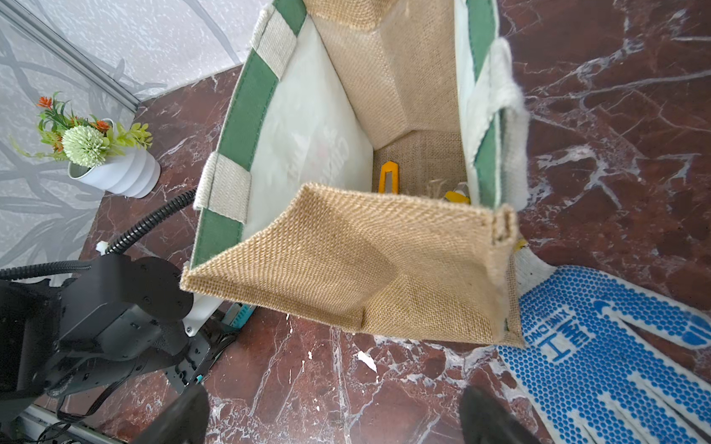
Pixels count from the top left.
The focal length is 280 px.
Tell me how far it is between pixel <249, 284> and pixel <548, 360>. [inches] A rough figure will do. Measured point to point, pixel <249, 284> and pixel <548, 360> are 11 in apart.
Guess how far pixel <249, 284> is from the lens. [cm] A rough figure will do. The distance between the lens and pixel <249, 284> is 18 cm.
